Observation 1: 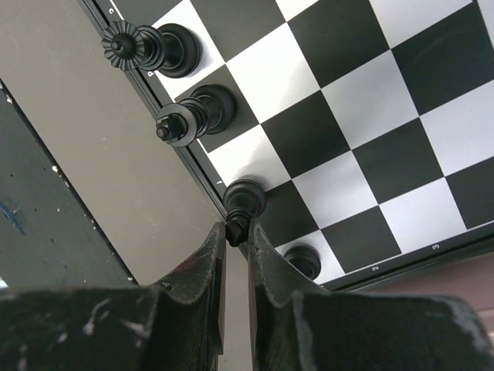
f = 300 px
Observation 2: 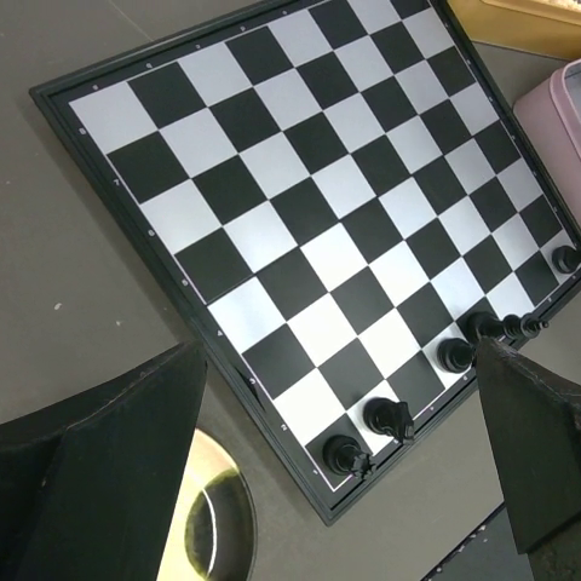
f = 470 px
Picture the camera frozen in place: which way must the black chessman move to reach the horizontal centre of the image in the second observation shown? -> Left.
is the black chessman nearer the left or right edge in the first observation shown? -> Left.
